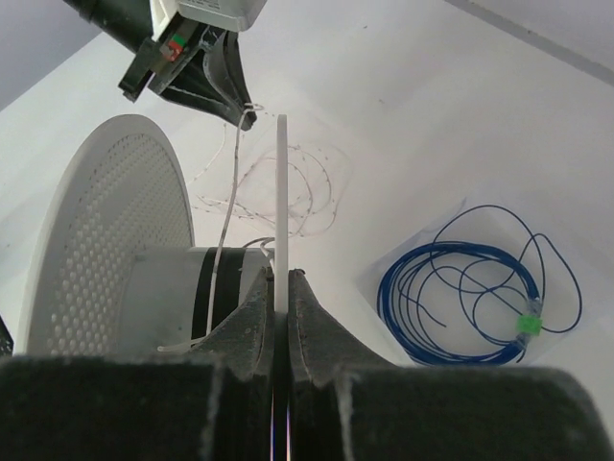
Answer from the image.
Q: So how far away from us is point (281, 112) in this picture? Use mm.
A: 538 millimetres
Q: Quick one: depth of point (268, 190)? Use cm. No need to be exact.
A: 50 centimetres
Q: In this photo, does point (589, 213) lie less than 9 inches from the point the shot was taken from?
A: No
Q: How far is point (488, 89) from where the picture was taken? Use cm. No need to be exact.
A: 50 centimetres
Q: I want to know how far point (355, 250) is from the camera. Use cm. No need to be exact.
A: 45 centimetres
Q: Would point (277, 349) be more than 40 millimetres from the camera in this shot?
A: Yes
